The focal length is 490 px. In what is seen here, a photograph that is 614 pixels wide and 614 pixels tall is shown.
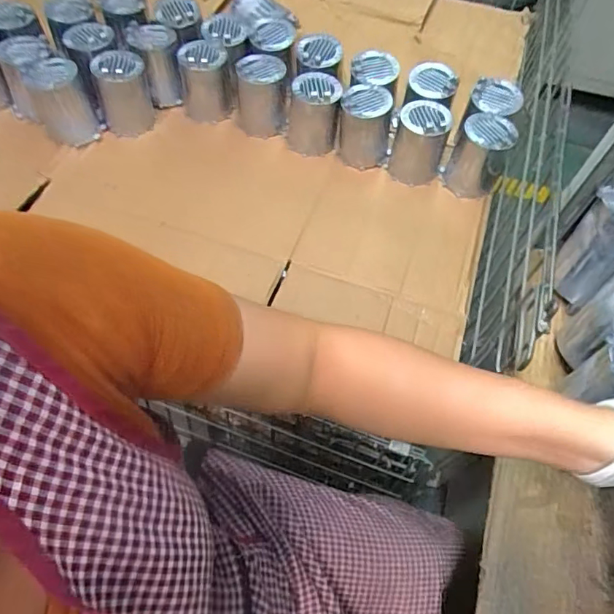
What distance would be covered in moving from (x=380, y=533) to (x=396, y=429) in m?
0.290

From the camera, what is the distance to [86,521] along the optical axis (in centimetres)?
24.1

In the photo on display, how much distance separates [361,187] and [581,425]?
590 mm

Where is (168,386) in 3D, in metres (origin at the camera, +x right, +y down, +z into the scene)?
(-0.085, 0.049, 0.298)

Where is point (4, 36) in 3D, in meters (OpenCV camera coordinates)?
(-0.536, -0.478, 0.864)

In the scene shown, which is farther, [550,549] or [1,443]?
[550,549]

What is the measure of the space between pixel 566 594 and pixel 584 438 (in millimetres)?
201

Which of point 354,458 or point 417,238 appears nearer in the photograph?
point 417,238

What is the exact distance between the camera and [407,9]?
1.071 metres

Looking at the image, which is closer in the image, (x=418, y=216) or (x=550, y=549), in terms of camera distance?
(x=550, y=549)

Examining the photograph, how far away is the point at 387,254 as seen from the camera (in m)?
0.765

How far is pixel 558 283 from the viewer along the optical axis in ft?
1.864

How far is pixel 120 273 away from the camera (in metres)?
0.266

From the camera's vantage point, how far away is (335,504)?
0.593 metres

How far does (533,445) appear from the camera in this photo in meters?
0.336

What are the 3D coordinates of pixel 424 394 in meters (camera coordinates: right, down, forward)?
(0.085, 0.063, 0.352)

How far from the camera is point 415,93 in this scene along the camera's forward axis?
0.836 m

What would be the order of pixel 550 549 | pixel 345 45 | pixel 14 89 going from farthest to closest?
pixel 345 45, pixel 14 89, pixel 550 549

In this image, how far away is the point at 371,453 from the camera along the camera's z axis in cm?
86.3

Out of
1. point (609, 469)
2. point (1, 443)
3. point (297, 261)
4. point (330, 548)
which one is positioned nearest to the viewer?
point (1, 443)

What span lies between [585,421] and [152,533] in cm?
27.7

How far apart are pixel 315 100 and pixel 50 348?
2.335 feet
